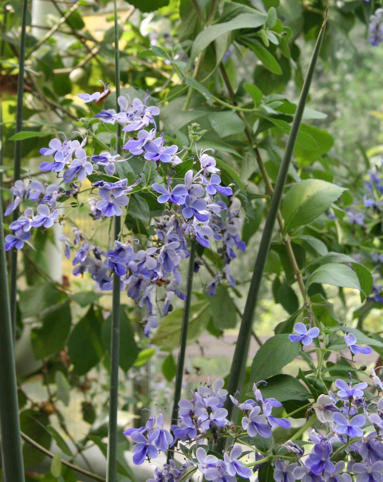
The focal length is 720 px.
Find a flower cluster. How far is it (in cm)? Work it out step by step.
Pixel: (169, 191)
Opposite edges: (43, 162), (232, 258)
Span in pixels = √((232 - 43)² + (258 - 162)²) = 212 px
Real span ≈ 22.8 cm
Depth = focal length · real span / span in pixels = 720 · 22.8 / 212 = 77.4 cm
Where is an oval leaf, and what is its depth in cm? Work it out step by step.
Pixel: (308, 201)
Opposite edges: (283, 218), (335, 184)
Span in pixels = √((335 - 283)² + (218 - 184)²) = 62 px
Real span ≈ 8.1 cm
Depth = focal length · real span / span in pixels = 720 · 8.1 / 62 = 94.1 cm
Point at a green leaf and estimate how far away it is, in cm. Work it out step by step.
Pixel: (225, 28)
Opposite edges: (192, 47), (264, 14)
Span in pixels = √((264 - 192)² + (47 - 14)²) = 79 px
Real span ≈ 10.2 cm
Depth = focal length · real span / span in pixels = 720 · 10.2 / 79 = 93.0 cm
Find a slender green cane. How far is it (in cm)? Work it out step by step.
Pixel: (268, 236)
Opposite edges: (228, 415), (326, 13)
Span in pixels = √((326 - 228)² + (415 - 13)²) = 414 px
Real span ≈ 43.8 cm
Depth = focal length · real span / span in pixels = 720 · 43.8 / 414 = 76.2 cm
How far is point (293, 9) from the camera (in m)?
1.268
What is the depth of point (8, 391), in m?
0.698
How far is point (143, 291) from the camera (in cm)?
81.7
